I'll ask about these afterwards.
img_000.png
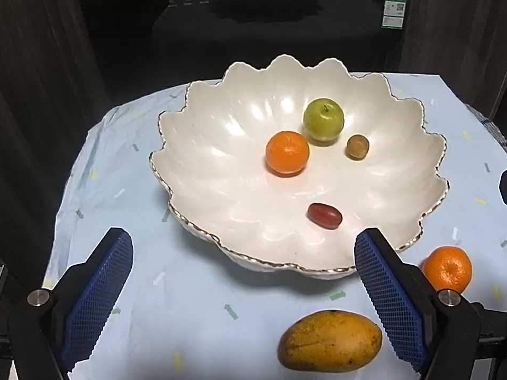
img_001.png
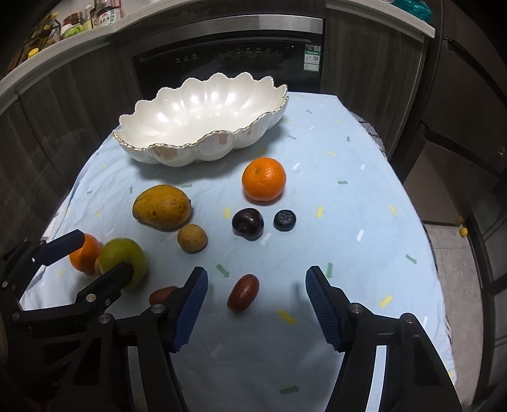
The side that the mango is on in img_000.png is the right.
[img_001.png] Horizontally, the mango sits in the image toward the left.
